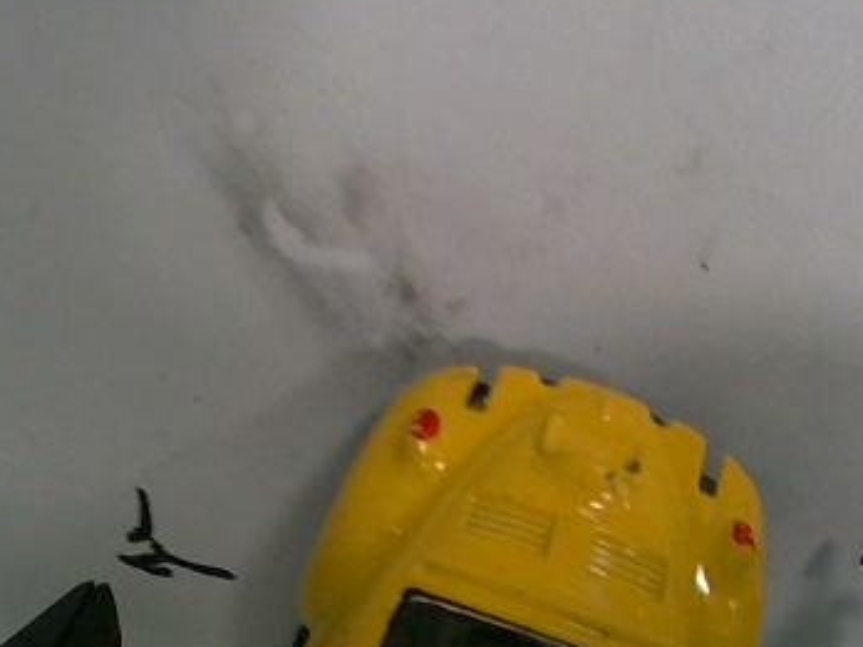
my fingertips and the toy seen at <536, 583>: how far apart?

approx 0.015 meters

